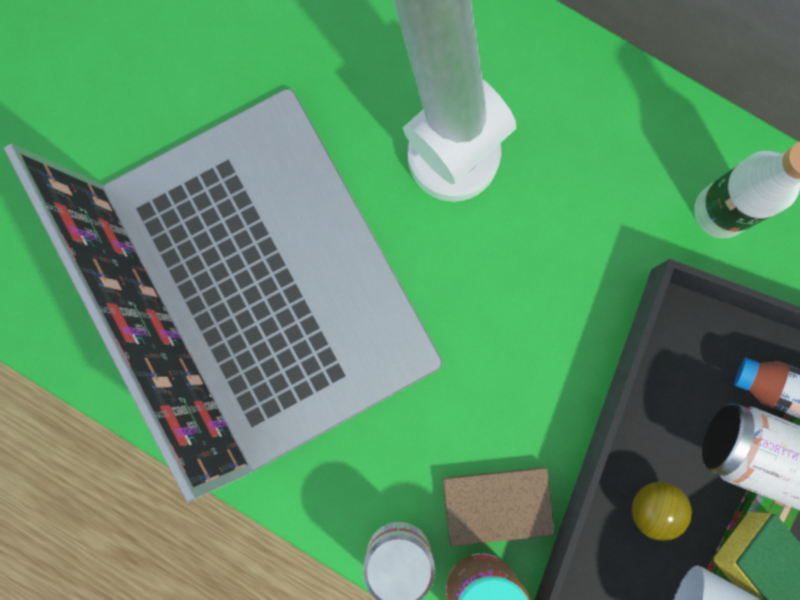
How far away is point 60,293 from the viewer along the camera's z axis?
1.095 metres

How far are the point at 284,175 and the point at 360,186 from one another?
8.2 cm

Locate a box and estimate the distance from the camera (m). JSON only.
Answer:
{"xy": [498, 506], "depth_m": 1.047}

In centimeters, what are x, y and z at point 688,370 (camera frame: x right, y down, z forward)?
(30.4, 7.4, 108.4)

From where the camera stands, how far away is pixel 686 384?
1083 mm

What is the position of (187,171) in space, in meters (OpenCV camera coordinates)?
(-0.226, -0.137, 1.097)

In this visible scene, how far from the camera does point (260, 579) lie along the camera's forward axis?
1.851 meters

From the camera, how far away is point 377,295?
1.083m

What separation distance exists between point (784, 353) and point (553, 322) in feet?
0.803

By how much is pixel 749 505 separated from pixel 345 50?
0.638 metres

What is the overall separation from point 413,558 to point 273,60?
55.0 centimetres

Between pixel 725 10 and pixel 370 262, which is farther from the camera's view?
pixel 725 10

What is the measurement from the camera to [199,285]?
3.553 feet

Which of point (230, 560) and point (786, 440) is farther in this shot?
point (230, 560)

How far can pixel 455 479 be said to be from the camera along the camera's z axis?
1.050m

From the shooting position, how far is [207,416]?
101.0 centimetres

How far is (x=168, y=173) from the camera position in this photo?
43.19 inches

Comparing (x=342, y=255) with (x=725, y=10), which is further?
(x=725, y=10)
